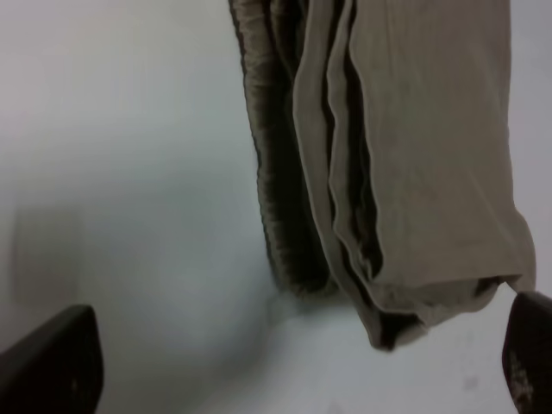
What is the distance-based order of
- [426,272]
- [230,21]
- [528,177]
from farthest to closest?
[528,177], [426,272], [230,21]

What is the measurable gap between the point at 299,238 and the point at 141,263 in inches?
3.12

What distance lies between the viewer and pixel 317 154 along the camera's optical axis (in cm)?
21.0

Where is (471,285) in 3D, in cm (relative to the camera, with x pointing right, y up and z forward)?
(10.3, -4.3, 27.9)

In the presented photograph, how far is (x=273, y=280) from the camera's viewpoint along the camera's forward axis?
22.4 cm

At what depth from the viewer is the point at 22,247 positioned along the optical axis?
14.8cm

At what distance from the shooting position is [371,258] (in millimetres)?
220

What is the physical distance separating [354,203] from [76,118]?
116 millimetres

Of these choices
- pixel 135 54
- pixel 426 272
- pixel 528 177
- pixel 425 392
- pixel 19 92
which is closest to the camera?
pixel 19 92

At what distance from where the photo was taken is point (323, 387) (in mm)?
253

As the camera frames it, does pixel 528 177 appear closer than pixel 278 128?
No

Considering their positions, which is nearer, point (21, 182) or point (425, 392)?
point (21, 182)

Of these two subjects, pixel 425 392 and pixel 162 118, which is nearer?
pixel 162 118

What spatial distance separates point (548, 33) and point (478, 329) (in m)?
0.293

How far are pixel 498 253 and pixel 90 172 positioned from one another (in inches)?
8.35

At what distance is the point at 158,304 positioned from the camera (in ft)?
0.587

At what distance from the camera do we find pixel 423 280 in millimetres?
238

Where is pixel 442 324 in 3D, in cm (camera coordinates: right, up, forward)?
(11.2, -8.1, 35.4)

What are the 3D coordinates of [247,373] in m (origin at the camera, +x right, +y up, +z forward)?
(-0.011, -0.069, 0.213)

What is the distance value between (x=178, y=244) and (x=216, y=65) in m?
0.069

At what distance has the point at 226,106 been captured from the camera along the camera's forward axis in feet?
0.663

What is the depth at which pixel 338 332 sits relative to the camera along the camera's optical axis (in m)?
0.261

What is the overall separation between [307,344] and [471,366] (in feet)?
0.672
